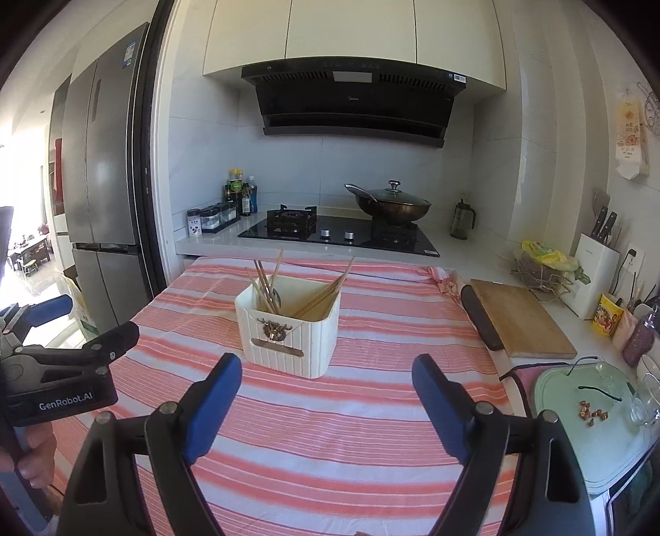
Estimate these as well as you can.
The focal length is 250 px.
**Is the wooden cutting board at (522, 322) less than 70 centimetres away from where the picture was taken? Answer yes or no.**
yes

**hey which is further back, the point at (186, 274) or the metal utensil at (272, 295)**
the point at (186, 274)

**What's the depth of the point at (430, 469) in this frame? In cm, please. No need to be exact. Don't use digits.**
twenty-six centimetres

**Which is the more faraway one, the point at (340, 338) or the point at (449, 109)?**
the point at (449, 109)

